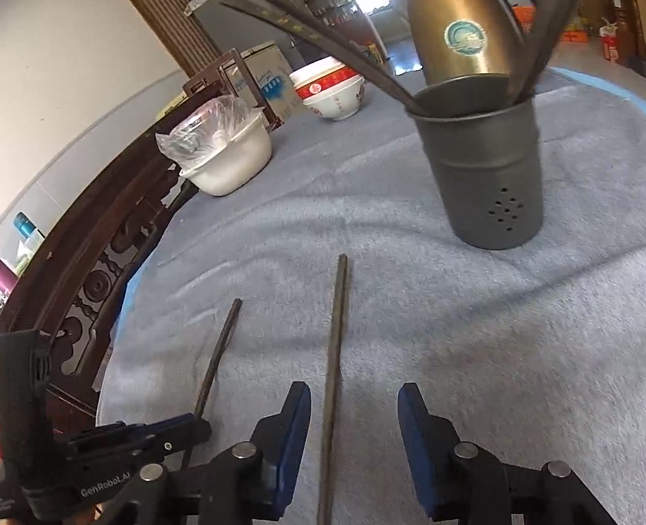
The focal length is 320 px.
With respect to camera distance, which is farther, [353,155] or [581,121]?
[353,155]

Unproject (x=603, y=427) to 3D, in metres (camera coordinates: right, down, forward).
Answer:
(0.131, 0.072, 0.089)

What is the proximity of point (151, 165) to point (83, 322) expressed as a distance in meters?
0.374

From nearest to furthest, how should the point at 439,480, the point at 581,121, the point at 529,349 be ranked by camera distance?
the point at 439,480
the point at 529,349
the point at 581,121

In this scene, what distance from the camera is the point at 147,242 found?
0.605m

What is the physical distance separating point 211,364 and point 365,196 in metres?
0.214

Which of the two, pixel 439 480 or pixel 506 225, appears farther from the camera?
pixel 506 225

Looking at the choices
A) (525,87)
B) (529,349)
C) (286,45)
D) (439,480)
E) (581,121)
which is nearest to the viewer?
(439,480)

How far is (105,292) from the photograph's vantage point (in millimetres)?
504

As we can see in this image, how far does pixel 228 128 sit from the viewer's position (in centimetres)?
46.8

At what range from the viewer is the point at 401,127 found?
39.2cm

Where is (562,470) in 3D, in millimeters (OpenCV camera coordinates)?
(61, 52, 51)

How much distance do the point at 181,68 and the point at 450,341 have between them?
2.746 m

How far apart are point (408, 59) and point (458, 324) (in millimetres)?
4135

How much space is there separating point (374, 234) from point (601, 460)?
229mm

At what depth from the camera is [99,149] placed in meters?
1.388

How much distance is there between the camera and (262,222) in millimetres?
388

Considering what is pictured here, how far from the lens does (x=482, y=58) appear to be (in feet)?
0.969

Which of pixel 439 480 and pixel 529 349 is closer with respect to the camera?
pixel 439 480

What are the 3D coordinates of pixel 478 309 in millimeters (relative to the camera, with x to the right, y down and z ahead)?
(92, 26, 170)

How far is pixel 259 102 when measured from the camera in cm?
147.3

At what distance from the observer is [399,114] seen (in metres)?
0.432

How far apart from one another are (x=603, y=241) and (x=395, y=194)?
18.8 cm
